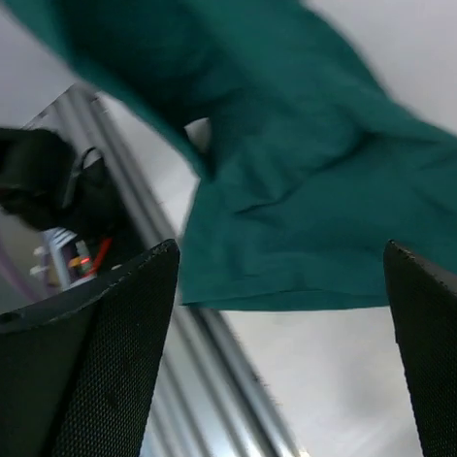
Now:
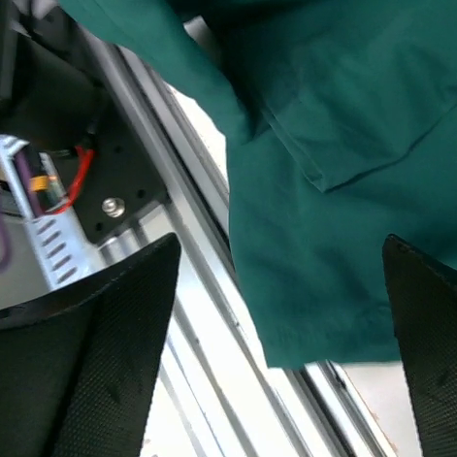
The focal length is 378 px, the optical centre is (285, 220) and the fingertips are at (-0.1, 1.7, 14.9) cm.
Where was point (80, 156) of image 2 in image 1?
[102, 242]
